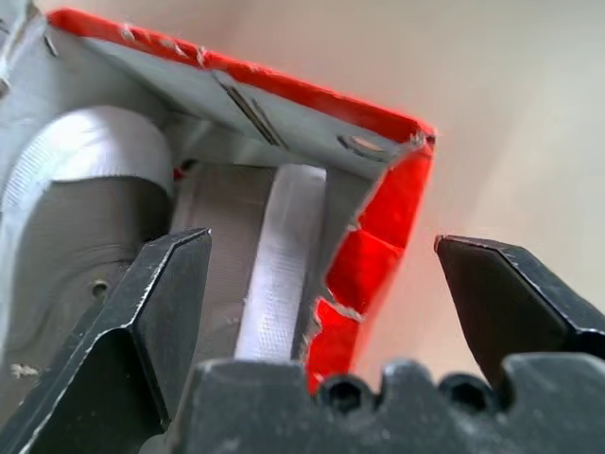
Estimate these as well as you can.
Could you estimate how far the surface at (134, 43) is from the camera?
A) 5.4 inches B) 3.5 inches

A

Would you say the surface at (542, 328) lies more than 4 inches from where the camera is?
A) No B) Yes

A

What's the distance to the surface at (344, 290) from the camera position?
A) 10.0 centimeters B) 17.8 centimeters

A

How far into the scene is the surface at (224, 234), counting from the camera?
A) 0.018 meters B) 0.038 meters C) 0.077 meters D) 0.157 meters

D

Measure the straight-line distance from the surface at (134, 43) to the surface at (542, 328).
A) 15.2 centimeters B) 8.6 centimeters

A

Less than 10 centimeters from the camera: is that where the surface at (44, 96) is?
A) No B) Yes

A

